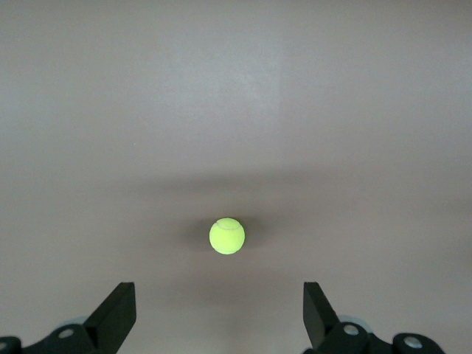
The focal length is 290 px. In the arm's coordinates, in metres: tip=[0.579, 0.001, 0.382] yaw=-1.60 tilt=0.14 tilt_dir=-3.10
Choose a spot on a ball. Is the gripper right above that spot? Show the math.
Ball: pixel (227, 236)
Going straight down, the gripper lands at: (230, 170)
Offset right in the image: about -0.006 m
Offset up in the image: about -0.101 m
Image right, in the arm's axes = (cos(yaw), sin(yaw)) = (cos(-1.60), sin(-1.60)) = (-0.029, -1.000)
Image up, in the arm's axes = (-sin(yaw), cos(yaw)) = (1.000, -0.029)
Move = offset right * image right + offset up * image up = -0.006 * (-0.029, -1.000) + (-0.101) * (1.000, -0.029) = (-0.101, 0.009) m
Target = tip + move = (0.579, 0.001) + (-0.101, 0.009) = (0.478, 0.010) m
Length of the move = sqrt((-0.101)^2 + 0.009^2) = 0.101 m
Lined up (within 0.02 m)? 0.101 >= 0.02, so no
